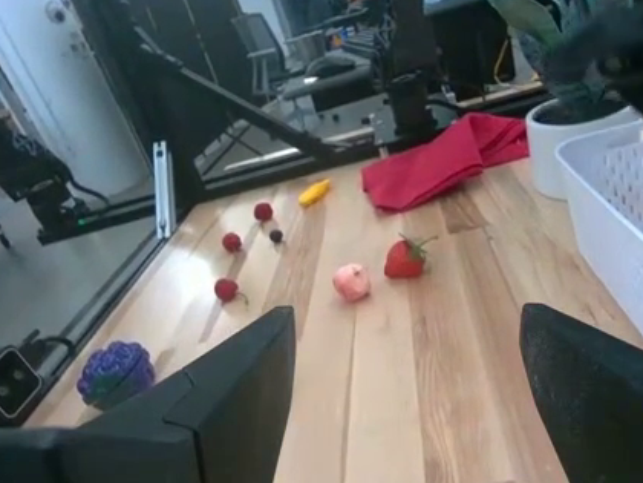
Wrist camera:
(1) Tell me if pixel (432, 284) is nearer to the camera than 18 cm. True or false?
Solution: False.
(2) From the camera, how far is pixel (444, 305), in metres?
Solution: About 0.375 m.
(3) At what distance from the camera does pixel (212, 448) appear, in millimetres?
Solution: About 64 mm.
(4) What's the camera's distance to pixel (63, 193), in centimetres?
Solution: About 84.4 cm.
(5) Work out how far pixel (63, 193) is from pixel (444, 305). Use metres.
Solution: About 0.708 m.
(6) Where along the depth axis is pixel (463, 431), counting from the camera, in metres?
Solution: About 0.272 m.
